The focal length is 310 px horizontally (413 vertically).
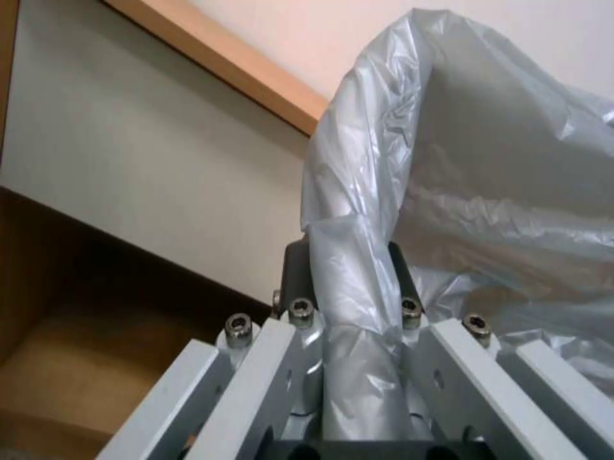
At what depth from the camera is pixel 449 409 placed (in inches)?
3.16

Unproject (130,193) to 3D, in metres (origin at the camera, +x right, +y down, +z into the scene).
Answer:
(-0.156, -0.024, 0.275)

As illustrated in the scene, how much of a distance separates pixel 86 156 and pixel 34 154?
0.04 metres

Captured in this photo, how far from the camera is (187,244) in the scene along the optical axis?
299 mm

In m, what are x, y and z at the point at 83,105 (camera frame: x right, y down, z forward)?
(-0.179, -0.074, 0.248)

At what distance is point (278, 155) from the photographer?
28.6cm

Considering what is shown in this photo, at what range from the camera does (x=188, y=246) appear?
11.79 inches

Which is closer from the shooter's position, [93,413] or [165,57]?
[165,57]

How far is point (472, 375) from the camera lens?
7.2 cm

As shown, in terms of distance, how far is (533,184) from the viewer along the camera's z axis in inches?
5.94

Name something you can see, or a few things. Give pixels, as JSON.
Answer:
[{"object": "garbage bag", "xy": [358, 306]}]

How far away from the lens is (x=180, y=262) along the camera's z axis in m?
0.30

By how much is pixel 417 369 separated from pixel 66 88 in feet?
0.95

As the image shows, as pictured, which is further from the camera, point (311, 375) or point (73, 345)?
point (73, 345)

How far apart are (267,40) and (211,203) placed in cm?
35.3

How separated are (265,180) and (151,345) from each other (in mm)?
350

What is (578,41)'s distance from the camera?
63.8 centimetres

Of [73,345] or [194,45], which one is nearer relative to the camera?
[194,45]
